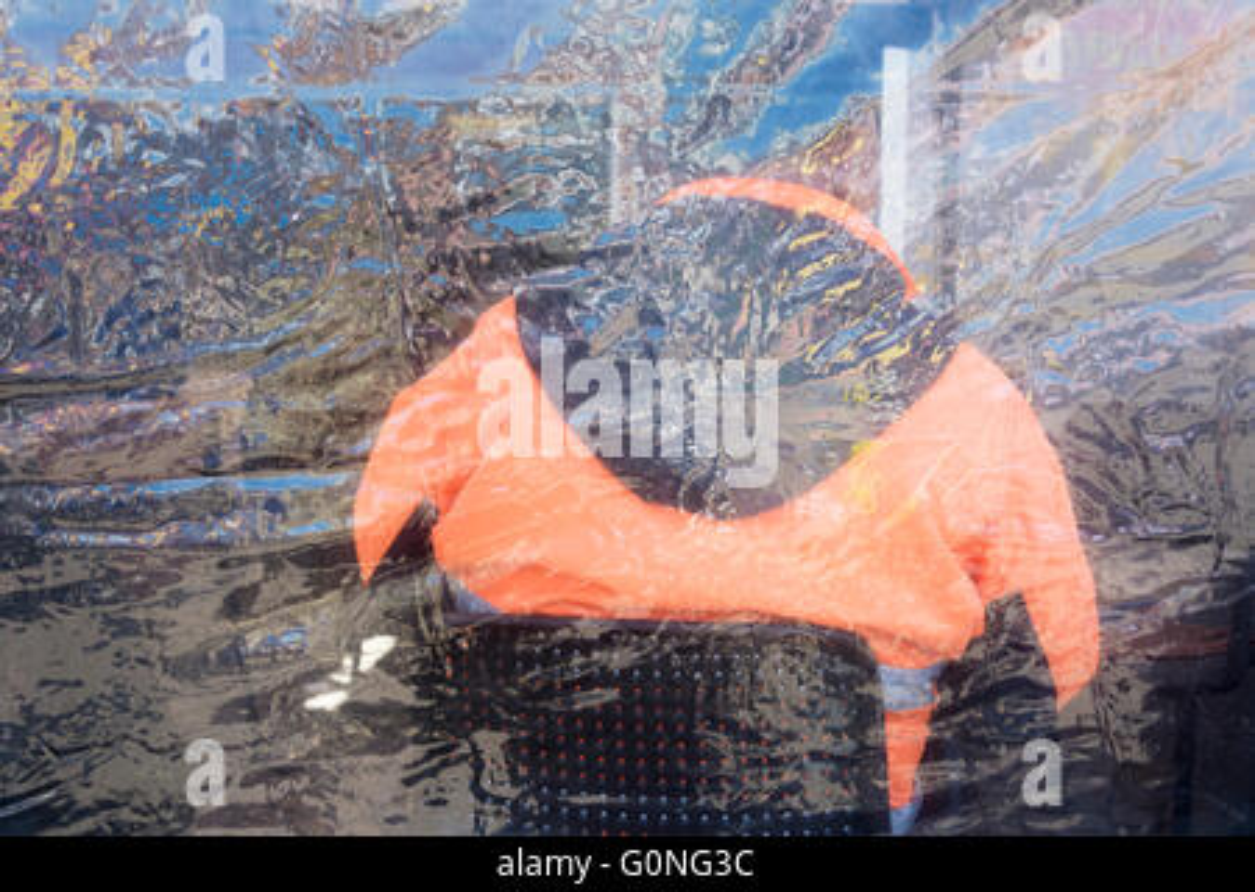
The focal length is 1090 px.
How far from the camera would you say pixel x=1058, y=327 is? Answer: about 40.4 inches
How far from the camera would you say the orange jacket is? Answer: about 41.3 inches
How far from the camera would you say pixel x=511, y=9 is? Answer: about 39.8 inches
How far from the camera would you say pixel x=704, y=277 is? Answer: about 41.0 inches
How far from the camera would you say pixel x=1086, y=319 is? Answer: about 40.3 inches
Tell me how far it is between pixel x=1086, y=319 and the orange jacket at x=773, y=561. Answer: about 14.7 inches
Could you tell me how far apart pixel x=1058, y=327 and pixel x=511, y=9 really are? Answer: about 23.3 inches
